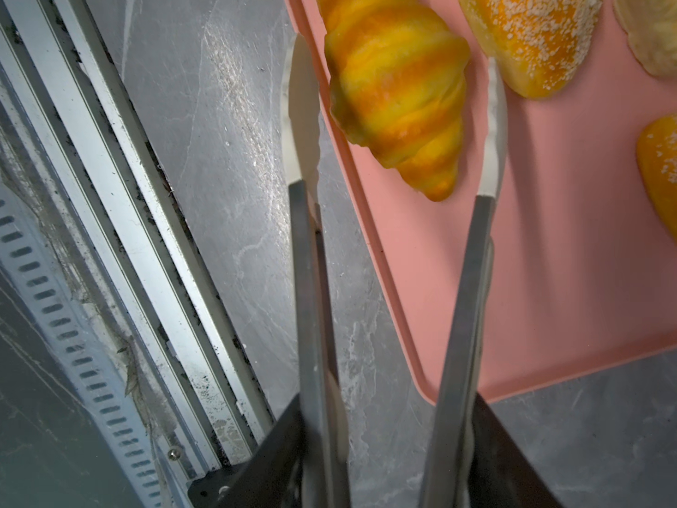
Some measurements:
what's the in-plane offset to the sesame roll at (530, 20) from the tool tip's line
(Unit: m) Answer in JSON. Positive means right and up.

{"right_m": 0.072, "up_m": 0.105}

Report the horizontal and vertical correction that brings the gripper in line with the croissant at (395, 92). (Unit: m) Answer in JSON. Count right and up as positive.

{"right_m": 0.008, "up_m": 0.074}

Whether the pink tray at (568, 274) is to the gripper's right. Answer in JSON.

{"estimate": true}

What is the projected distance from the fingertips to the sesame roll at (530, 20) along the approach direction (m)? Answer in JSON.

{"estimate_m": 0.116}

